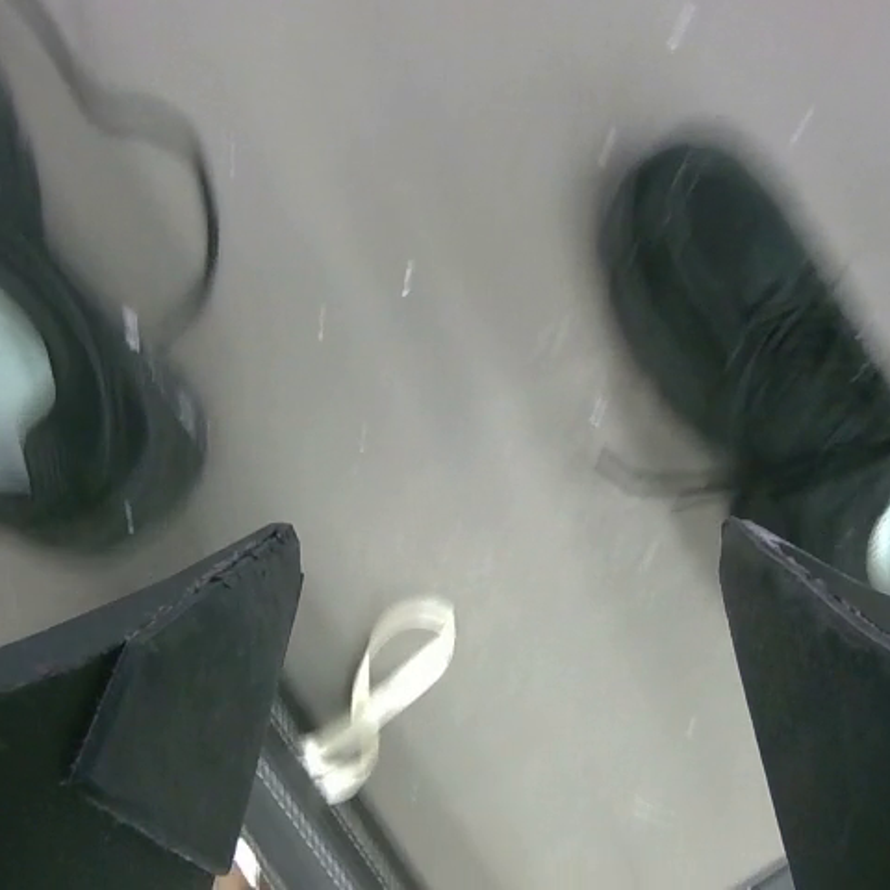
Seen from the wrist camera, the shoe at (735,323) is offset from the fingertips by ten centimetres to the right.
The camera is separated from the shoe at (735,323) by thirty-one centimetres.
